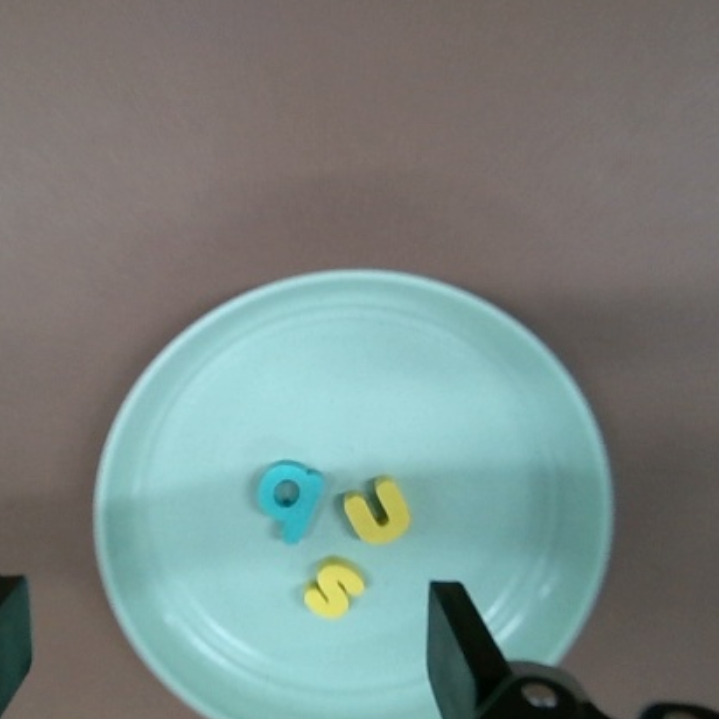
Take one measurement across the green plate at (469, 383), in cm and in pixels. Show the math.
Actual size ≈ 19.8 cm
Edges: (131, 644), (568, 373)
Size in the image = √((568 − 131)² + (644 − 373)²) = 514 px
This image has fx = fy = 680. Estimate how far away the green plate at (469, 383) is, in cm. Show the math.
Depth = focal length × actual size / size in the image = 680 × 19.8 / 514 = 26.2 cm
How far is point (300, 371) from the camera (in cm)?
27.1
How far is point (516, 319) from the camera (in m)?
0.273
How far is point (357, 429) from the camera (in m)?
0.275
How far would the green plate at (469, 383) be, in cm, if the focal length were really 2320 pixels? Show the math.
Depth = focal length × actual size / size in the image = 2320 × 19.8 / 514 = 89.4 cm
